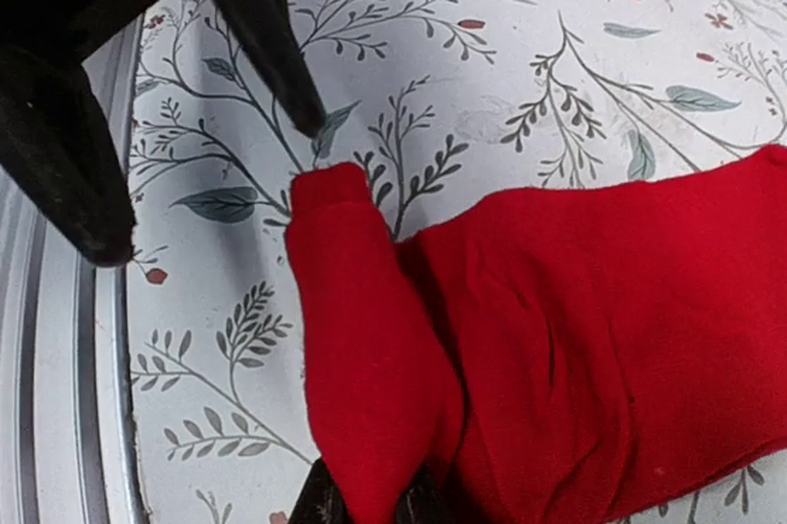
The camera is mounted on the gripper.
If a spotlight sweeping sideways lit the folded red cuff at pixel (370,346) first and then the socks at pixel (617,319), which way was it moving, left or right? Right.
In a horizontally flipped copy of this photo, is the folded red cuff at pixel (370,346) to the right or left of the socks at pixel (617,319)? Right.
